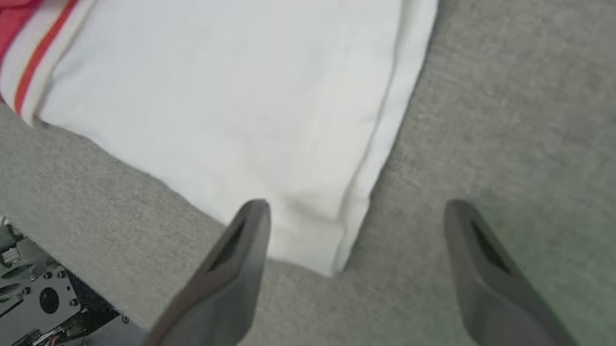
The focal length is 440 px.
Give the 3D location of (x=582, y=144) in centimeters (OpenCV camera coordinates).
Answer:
(6.1, -0.6, 9.3)

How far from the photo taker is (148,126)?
0.462ft

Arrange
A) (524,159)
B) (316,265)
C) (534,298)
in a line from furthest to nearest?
(316,265) > (524,159) > (534,298)

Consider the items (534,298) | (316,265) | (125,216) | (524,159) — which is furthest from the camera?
(125,216)

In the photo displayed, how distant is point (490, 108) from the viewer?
0.100 metres

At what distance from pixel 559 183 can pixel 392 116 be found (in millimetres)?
42

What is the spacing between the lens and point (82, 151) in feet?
0.501

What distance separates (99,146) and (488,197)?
0.122 meters

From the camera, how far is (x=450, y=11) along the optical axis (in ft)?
0.335

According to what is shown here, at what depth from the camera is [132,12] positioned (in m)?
0.138

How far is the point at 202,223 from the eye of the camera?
0.137 m

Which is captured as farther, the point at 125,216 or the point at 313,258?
the point at 125,216

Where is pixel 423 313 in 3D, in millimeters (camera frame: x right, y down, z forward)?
(30, 36, 111)

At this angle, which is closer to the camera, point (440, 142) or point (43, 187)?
point (440, 142)

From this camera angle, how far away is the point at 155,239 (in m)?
0.145

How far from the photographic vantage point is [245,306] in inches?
3.34

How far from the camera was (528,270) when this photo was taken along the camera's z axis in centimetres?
9.9

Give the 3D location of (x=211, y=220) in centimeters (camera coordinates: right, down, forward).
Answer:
(-2.9, 1.5, 13.5)

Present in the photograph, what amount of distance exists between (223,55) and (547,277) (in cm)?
10.2

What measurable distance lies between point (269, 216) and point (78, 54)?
0.092 metres

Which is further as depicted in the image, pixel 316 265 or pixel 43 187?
pixel 43 187

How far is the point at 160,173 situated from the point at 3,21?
0.258ft

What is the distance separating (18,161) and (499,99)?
162 millimetres
